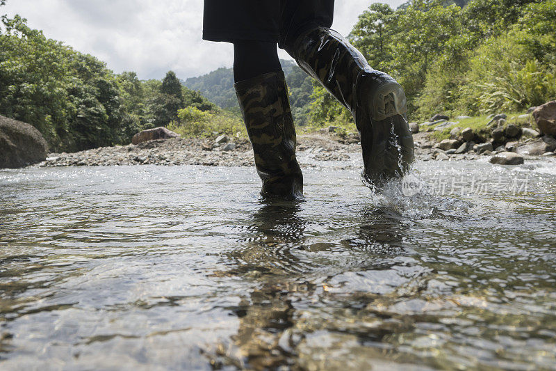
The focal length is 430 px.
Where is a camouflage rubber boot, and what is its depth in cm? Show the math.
Location: (362, 101)
Opposite edges: (313, 28), (406, 169)
Apparent span = √((406 − 313)² + (169 − 28)²) = 169 px
Actual span ≈ 39.0 cm
Depth = focal length × actual span / apparent span = 430 × 39.0 / 169 = 99.2 cm
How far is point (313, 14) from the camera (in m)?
1.112
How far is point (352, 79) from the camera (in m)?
1.009
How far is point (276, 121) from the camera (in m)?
1.088
